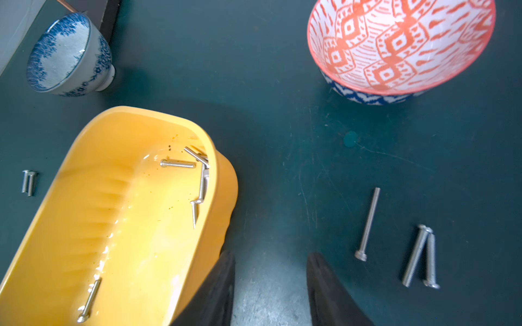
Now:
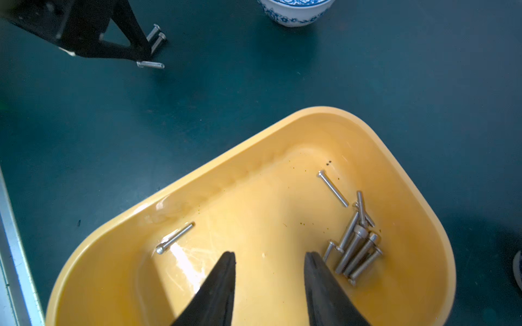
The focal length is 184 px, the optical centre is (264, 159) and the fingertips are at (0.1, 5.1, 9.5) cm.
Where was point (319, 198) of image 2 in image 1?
[173, 179]
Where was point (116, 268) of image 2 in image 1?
out of view
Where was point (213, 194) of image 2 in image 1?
[97, 246]
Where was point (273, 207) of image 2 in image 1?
[147, 215]
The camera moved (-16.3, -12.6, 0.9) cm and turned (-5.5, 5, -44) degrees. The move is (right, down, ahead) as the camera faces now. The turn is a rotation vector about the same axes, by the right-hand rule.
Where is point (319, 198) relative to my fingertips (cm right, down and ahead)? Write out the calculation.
Same point in image 1: (173, 179)
Lens distortion: small
Corrected for the turn = (173, 179) rotated by (5.5, -5, 44) degrees = (171, 85)
Disparity in x = 171 - 319 = -148 px
Pixels from centre = 171 - 264 = -93 px
Depth = (focal length * move right - pixels from centre * move ahead) / disparity = (184 * (-16.3) - (-93) * 0.9) / (-148) = (-2999.2 - (-83.7)) / (-148) = -2915.5 / (-148) = 19.7 cm
Right of the camera ~ 5.8 cm
Down from the camera ~ 3.8 cm
Offset = (right, down, depth) - fingertips = (5.8, 3.8, 19.7) - (0.1, 5.1, 9.5) = (5.7, -1.3, 10.2) cm
Between the fingers? no
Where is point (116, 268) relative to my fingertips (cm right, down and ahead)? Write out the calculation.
Same point in image 1: out of view, so can't triangulate
Depth by eye ~ 15.0 cm
Right of the camera ~ -12.2 cm
Down from the camera ~ 8.3 cm
Offset = (right, down, depth) - fingertips = (-12.2, 8.3, 15.0) - (0.1, 5.1, 9.5) = (-12.3, 3.2, 5.5) cm
Between the fingers? no
